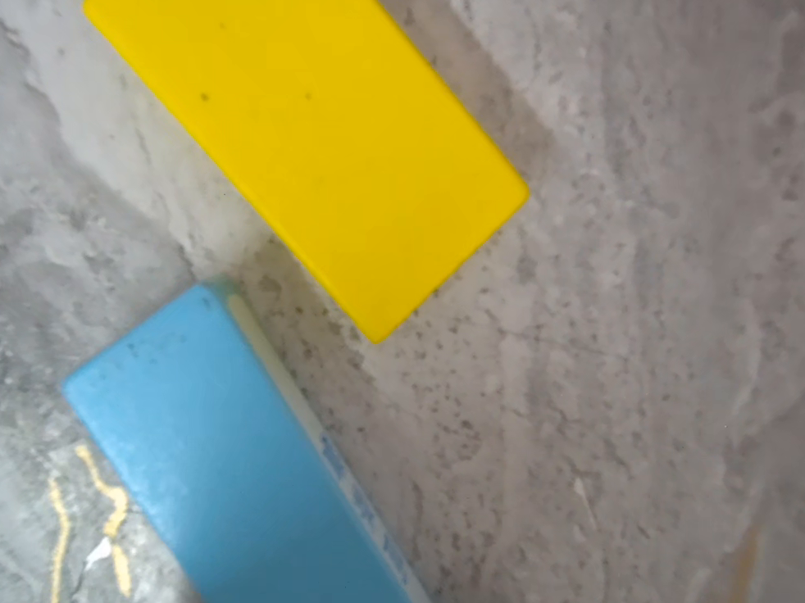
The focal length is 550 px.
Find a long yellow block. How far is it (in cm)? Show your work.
Location: (232, 4)
Edge pixels: (217, 163), (388, 14)
Span in pixels = sqrt((388 - 217)**2 + (163 - 14)**2) = 227 px
Actual span ~ 3.0 cm
Depth = focal length * actual span / span in pixels = 550 * 3.0 / 227 = 7.3 cm
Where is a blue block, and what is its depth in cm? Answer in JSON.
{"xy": [193, 410], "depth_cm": 8.1}
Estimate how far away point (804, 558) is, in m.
0.097
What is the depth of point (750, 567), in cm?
9.8
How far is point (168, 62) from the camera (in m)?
0.075
